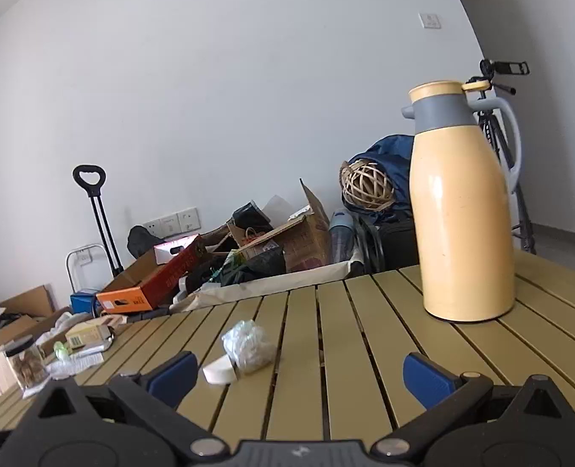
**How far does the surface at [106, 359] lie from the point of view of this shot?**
I'd estimate 51.1 cm.

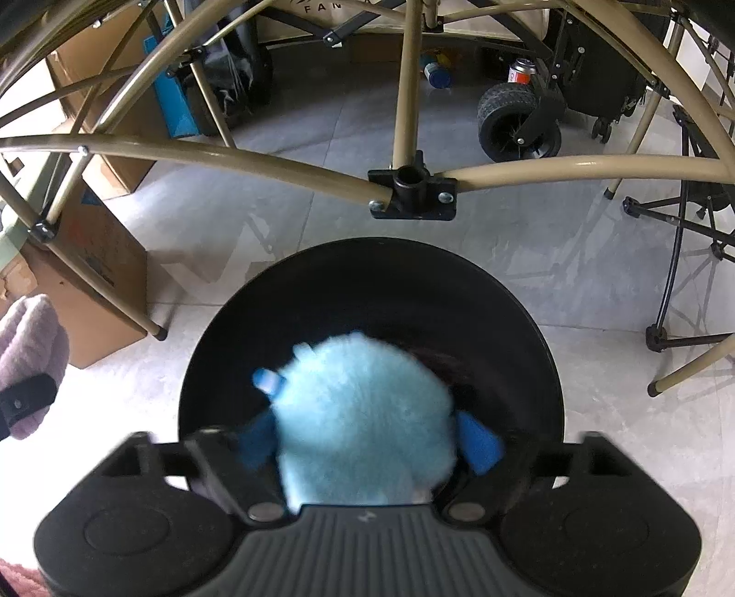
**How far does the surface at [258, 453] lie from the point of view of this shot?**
I'd estimate 9.6 cm.

